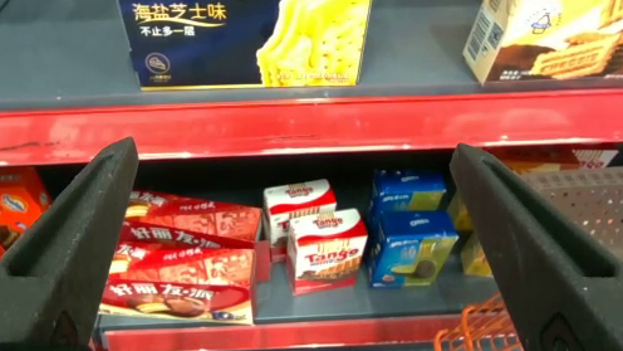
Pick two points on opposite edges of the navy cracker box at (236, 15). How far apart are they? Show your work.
True size ≈ 16.5 cm
Edges: (122, 15), (368, 15)
Size in the image = 368 − 122 = 246 px
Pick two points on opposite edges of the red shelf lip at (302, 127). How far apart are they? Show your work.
True size ≈ 4.4 cm
Edges: (301, 100), (304, 153)
Size in the image = √((304 − 301)² + (153 − 100)²) = 53 px
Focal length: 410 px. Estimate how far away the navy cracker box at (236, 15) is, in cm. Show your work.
Depth = focal length × true size ÷ size in the image = 410 × 16.5 ÷ 246 = 27.5 cm
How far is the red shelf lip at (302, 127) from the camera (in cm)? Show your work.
Depth = focal length × true size ÷ size in the image = 410 × 4.4 ÷ 53 = 34.0 cm
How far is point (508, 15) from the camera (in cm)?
28.1
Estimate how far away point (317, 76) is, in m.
0.316
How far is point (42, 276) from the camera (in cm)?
7.4
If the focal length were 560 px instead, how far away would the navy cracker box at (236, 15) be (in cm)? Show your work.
Depth = focal length × true size ÷ size in the image = 560 × 16.5 ÷ 246 = 37.6 cm
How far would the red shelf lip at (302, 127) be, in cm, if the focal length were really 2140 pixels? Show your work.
Depth = focal length × true size ÷ size in the image = 2140 × 4.4 ÷ 53 = 177.7 cm
